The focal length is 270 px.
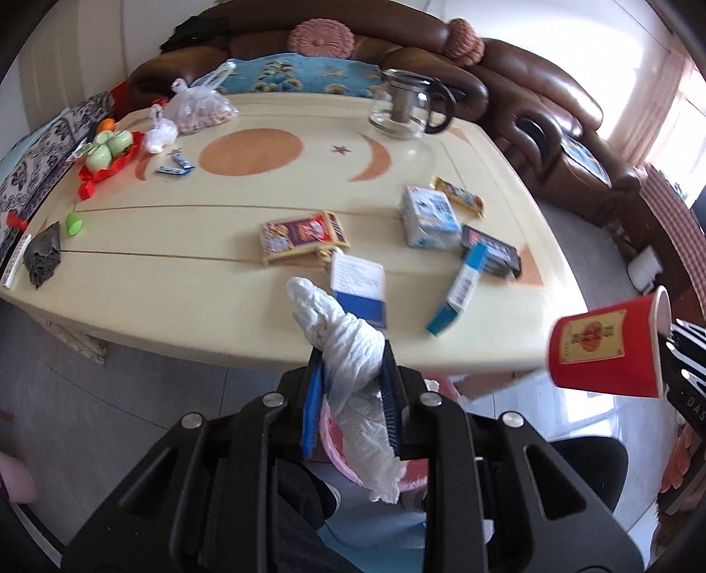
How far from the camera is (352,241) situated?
0.355 meters

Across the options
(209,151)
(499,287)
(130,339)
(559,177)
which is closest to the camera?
(130,339)

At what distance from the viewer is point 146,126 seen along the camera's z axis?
48.5 centimetres

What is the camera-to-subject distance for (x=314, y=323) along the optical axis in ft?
0.352

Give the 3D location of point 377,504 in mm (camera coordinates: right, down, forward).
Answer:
(61, 564, 520)

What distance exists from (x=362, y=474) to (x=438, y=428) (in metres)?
0.073

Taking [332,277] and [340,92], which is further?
[340,92]

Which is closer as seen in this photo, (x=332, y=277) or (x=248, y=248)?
(x=332, y=277)

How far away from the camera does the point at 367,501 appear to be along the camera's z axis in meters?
0.523

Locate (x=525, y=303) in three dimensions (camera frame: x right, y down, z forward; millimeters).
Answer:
(253, 30, 342)

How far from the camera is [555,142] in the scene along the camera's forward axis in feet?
3.401

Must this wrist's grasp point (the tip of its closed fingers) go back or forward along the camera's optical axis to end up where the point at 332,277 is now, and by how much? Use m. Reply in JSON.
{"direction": "forward", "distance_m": 0.146}

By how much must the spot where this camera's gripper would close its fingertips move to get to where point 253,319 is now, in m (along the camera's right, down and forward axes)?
(-0.107, 0.004, 0.146)

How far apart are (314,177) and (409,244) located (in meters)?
0.196

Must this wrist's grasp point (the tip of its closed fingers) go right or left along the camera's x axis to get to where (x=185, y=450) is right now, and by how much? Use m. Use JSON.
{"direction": "left", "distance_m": 0.044}

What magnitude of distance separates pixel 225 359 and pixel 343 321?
0.209m

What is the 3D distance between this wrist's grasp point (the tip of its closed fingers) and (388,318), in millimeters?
174

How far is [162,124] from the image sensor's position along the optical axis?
1.321ft

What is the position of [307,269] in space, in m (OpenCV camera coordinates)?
(-0.054, -0.017, 0.321)

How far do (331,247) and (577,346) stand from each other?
268mm

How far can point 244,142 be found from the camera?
1.539 ft

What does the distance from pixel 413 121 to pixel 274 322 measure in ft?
1.750

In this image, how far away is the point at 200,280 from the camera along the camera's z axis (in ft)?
0.954

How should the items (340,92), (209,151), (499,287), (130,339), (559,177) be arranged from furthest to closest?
1. (559,177)
2. (340,92)
3. (209,151)
4. (499,287)
5. (130,339)

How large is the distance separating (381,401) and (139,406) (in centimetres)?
83.7

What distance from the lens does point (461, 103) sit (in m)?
0.969

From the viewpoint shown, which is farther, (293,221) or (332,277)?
(293,221)
